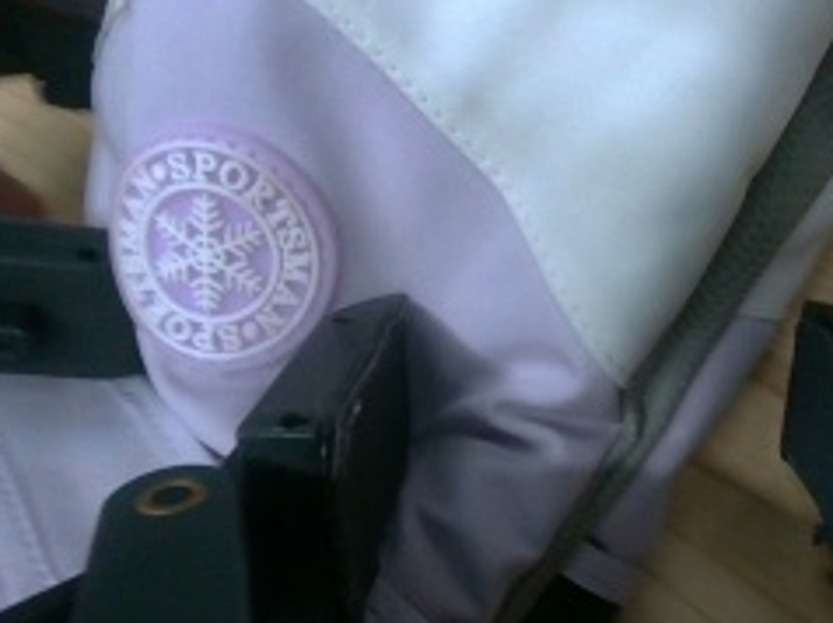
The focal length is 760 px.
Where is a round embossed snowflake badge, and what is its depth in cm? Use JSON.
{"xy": [222, 232], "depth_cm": 9.2}
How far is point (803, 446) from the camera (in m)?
0.088
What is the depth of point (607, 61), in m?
0.084
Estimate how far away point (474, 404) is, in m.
0.090
